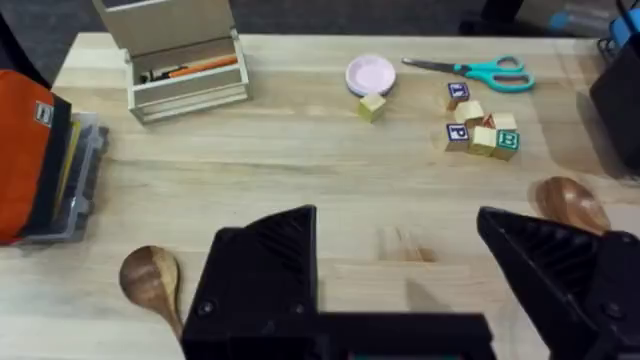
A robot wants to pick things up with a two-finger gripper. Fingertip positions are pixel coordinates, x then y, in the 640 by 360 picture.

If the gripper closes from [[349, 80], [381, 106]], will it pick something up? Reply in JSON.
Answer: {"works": false, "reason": "finger_hits_object"}

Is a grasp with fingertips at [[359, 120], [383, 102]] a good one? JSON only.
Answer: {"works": true}

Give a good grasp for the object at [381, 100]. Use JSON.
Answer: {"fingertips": [[346, 110], [396, 114]]}

